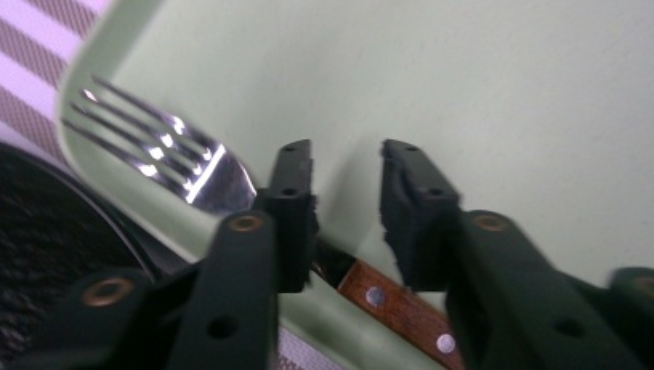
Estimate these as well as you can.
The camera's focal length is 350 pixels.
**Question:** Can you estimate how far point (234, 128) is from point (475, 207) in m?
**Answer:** 0.092 m

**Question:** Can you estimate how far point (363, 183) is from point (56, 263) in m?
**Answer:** 0.109 m

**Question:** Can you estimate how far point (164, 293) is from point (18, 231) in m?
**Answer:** 0.090 m

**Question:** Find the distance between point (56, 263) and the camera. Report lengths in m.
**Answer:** 0.116 m

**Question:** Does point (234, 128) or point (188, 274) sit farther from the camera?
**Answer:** point (234, 128)

